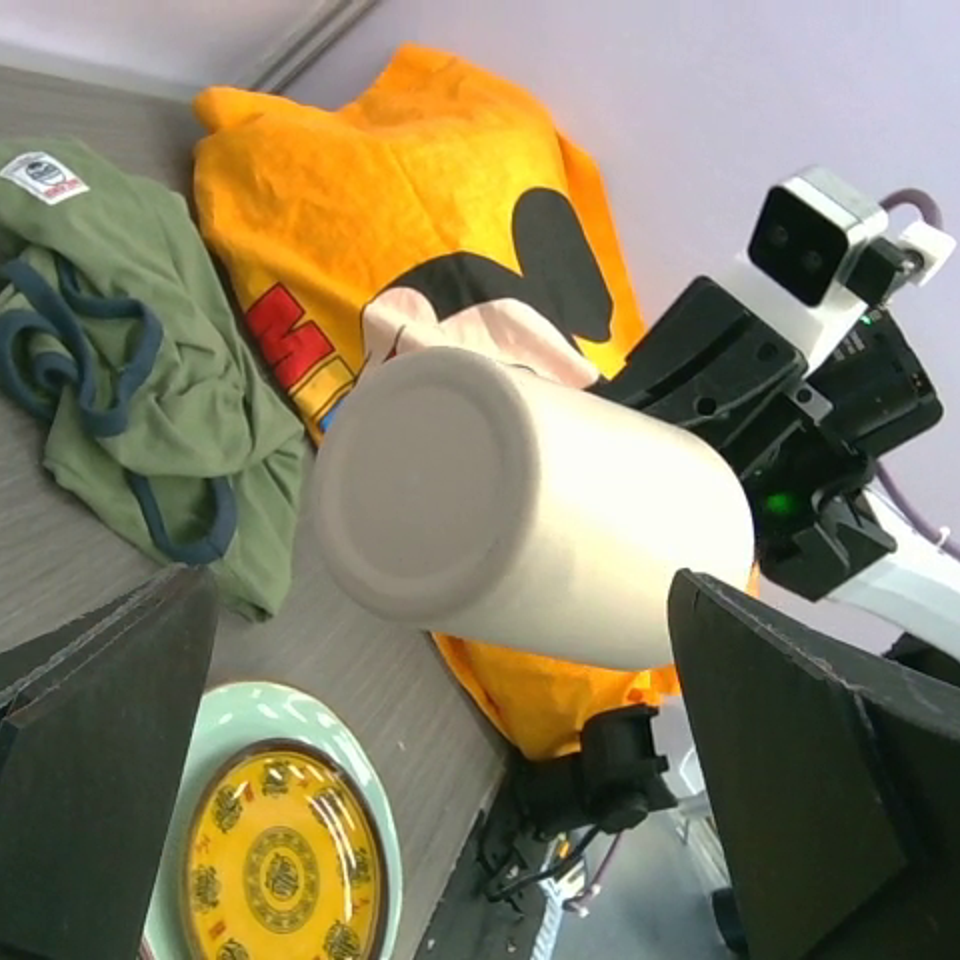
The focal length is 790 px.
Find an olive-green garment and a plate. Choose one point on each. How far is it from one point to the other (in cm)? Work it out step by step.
Olive-green garment: at (117, 345), depth ≈ 50.2 cm
Plate: at (281, 865), depth ≈ 44.4 cm
Offset across the image ≈ 32.8 cm
Depth offset = 50.2 − 44.4 = 5.8 cm
Distance = √(offset across the image² + depth offset²) = √(32.8² + 5.8²) = 33.3 cm
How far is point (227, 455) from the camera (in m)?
0.538
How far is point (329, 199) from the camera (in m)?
0.679
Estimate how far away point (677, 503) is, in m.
0.195
